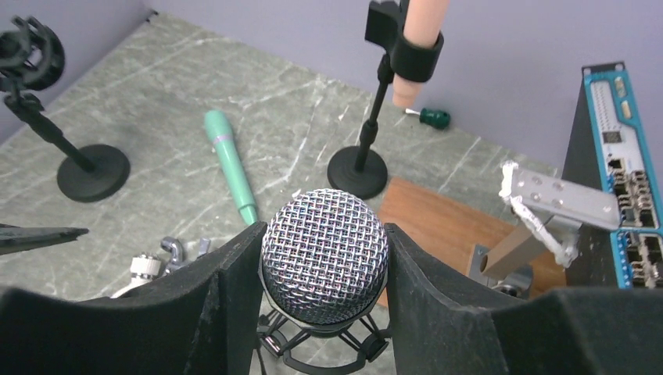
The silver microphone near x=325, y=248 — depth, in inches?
4.6 inches.
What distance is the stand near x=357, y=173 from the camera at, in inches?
23.9 inches.
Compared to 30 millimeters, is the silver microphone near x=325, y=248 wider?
Yes.
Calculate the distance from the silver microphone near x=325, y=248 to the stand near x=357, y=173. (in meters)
0.494 meters.
